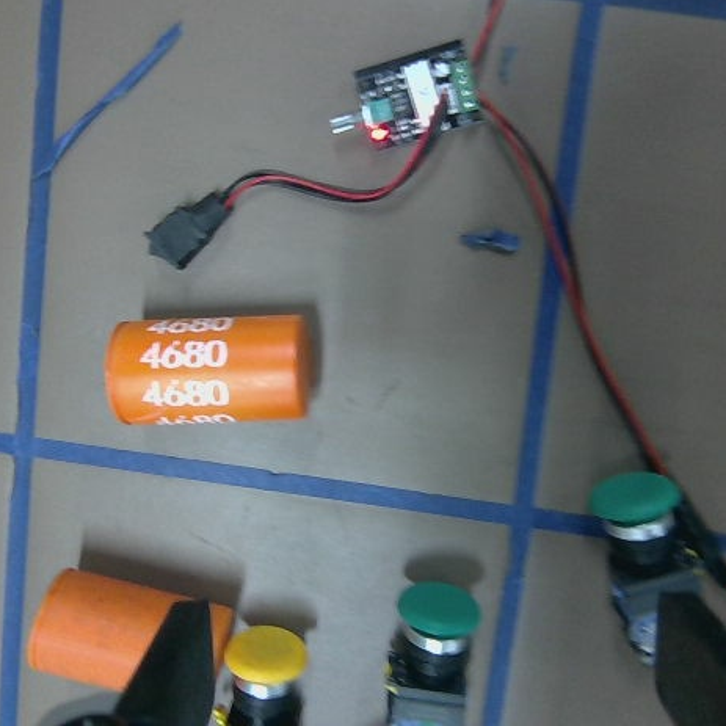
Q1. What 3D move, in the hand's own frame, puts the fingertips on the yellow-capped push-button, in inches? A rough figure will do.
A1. left: 2 inches, down: 4 inches and forward: 6 inches

